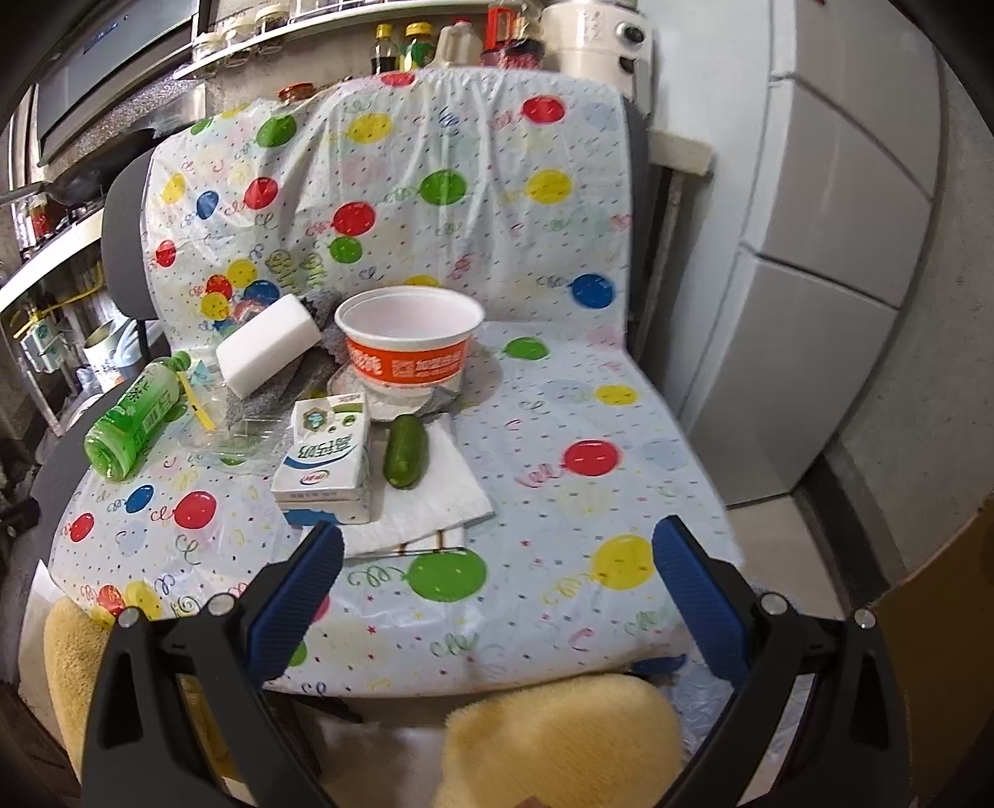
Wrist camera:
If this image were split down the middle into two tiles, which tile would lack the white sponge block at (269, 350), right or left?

Right

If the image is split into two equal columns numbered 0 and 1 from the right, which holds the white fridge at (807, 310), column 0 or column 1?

Column 0

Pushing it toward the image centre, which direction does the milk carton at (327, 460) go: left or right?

Right

